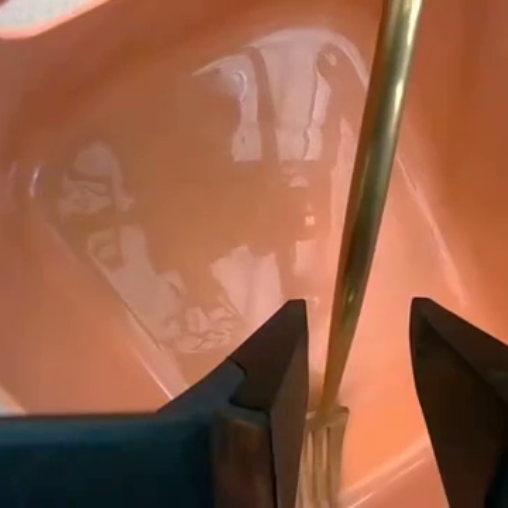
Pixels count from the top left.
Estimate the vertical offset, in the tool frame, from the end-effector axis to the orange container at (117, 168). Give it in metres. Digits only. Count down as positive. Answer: -0.030
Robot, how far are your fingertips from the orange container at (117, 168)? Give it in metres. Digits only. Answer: 0.092
